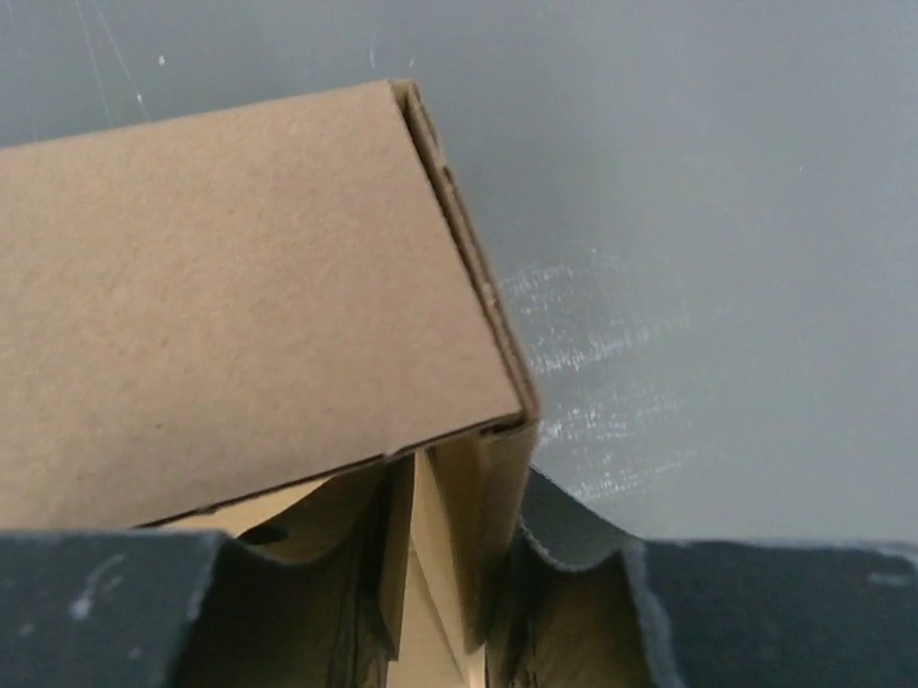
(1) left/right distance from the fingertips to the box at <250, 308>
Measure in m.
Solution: Close to 0.026 m to the left.
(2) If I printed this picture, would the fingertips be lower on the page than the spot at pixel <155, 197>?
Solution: Yes.
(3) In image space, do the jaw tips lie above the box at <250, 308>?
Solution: No.
